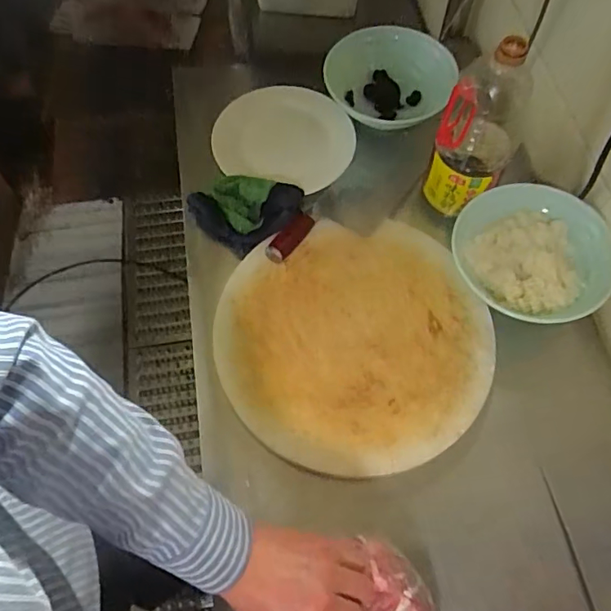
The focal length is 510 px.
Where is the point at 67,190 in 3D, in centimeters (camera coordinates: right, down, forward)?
(-80.7, -38.9, 174.5)

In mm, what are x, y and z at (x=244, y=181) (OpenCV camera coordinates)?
(-96, -195, 810)

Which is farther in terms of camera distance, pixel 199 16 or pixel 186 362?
pixel 199 16

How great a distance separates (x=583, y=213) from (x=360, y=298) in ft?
1.125

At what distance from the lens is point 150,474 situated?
392 mm

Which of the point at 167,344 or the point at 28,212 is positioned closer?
the point at 167,344

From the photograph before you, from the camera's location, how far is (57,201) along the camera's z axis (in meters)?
1.739

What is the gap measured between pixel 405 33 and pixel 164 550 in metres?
0.897

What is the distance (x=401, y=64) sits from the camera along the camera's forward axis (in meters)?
0.916

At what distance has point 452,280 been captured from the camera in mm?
755

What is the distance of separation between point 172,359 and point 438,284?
99.8 centimetres

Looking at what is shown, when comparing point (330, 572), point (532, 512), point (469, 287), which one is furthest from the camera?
point (469, 287)

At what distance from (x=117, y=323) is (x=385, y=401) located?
4.008 feet

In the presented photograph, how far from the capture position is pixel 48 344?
0.372 m

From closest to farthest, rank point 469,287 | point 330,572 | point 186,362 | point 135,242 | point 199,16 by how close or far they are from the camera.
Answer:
point 330,572 → point 469,287 → point 186,362 → point 135,242 → point 199,16

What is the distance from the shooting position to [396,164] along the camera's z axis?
98.1 cm

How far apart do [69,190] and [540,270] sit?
1.558 m

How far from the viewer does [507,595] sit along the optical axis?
0.605m

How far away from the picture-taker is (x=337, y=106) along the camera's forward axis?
2.962 ft

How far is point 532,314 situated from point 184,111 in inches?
44.26

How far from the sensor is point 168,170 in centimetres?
169.3

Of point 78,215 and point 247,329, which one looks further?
point 78,215

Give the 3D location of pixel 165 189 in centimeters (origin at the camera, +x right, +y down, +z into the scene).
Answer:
(-46.8, -38.9, 172.2)
